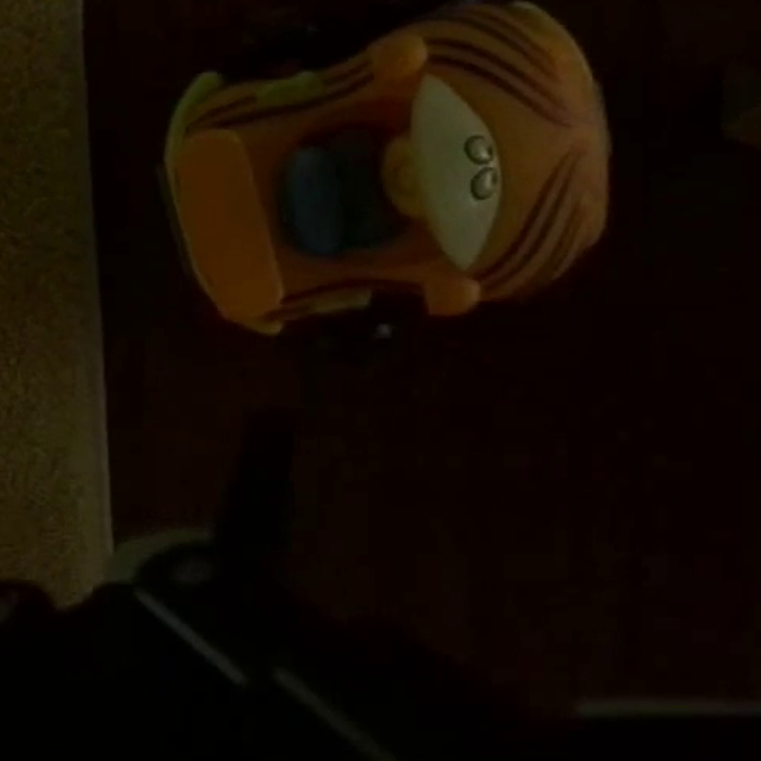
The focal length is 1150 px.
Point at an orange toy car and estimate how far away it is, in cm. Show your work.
Location: (396, 172)
Opposite edges: (181, 235), (603, 118)
Apparent span = sqrt((603 - 181)^2 + (235 - 118)^2) = 438 px
True span: about 11.4 cm
Depth = focal length * true span / apparent span = 1150 * 11.4 / 438 = 29.9 cm
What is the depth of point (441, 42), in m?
0.28
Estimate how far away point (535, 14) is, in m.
0.30
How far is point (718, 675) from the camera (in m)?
0.39
